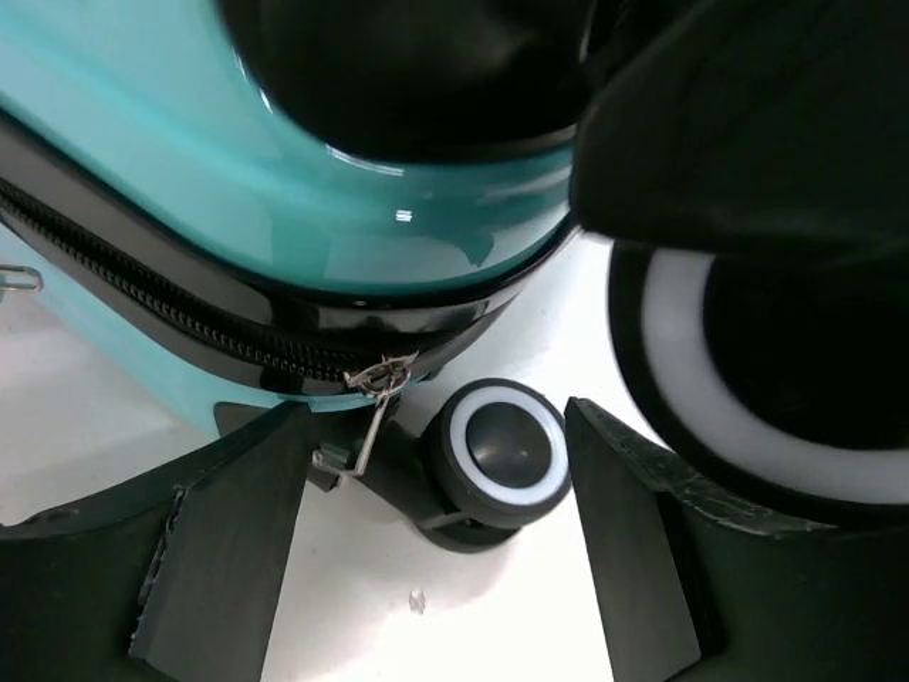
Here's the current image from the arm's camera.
[request] Assuming the lens faces south, is the wheel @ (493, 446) east or west of the teal shell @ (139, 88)?
[reply] west
[request] Someone behind the camera is looking at the wheel. Which way should they turn their head to see the teal shell, right or left?
[reply] left
[request] In a re-render with exponential distance fog, which would show stronger contrast, the teal shell or the wheel?
[reply] the teal shell
[request] If a radar at the camera scanned the scene, which of the wheel or the teal shell would give the longer echo delay?
[reply] the wheel
[request] Ranking the objects by how close they appear to the image's bottom edge, closest first, does the wheel rank above the teal shell?
[reply] yes
